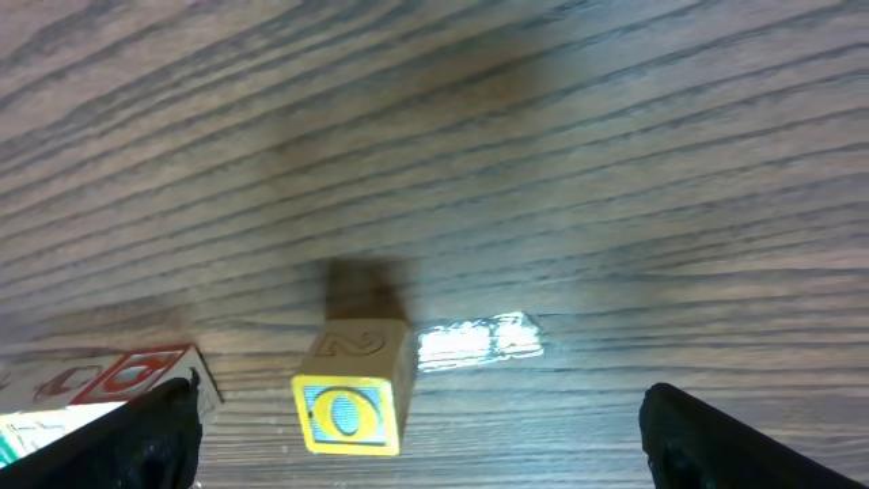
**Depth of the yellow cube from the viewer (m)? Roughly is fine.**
0.13 m

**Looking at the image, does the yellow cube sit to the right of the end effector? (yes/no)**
No

